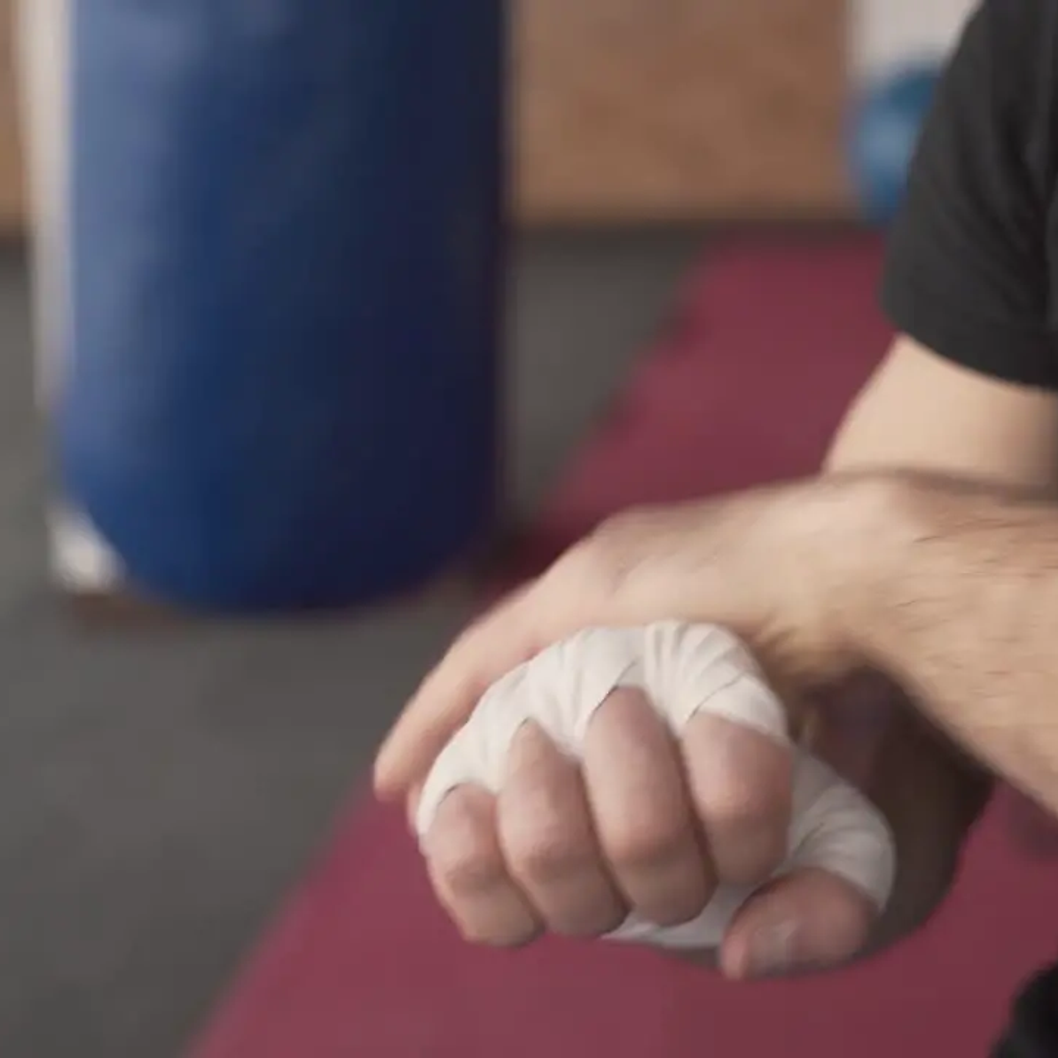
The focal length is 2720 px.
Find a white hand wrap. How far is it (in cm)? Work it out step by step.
Location: (678, 697)
Endpoints: (500, 682), (891, 841)
Span in the image = √((891 − 500)² + (841 − 682)²) = 422 px
Physical span ≈ 10.0 cm
Distance = focal length × physical span / span in the image = 2720 × 10.0 / 422 = 64.5 cm
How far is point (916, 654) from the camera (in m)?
0.65
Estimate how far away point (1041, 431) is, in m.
0.79
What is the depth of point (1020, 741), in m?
0.62
